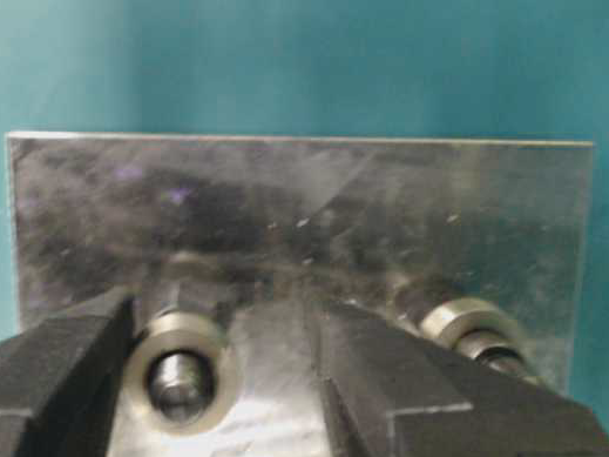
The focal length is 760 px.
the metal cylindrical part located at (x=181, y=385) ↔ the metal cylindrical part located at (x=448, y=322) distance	2.7in
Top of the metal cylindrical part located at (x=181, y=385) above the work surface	3.1in
